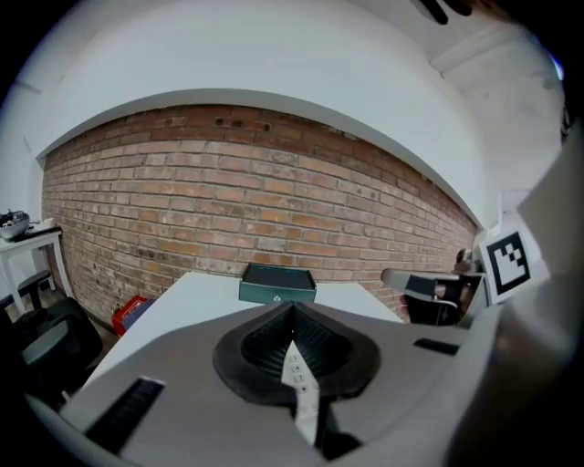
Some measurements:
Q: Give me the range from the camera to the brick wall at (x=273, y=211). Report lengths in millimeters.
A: The camera is 528 mm from the brick wall at (x=273, y=211).
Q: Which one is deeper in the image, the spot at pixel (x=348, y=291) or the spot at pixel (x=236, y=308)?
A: The farther one is the spot at pixel (x=348, y=291).
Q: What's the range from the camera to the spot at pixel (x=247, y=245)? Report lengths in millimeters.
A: 532 mm from the camera.
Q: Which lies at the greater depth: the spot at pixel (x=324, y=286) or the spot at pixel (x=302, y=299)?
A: The spot at pixel (x=324, y=286).
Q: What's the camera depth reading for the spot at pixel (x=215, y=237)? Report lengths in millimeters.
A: Somewhere near 504 mm.
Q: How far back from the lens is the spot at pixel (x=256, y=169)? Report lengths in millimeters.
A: About 491 mm.
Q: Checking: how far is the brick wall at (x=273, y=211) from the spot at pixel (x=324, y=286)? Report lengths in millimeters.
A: Close to 400 mm.
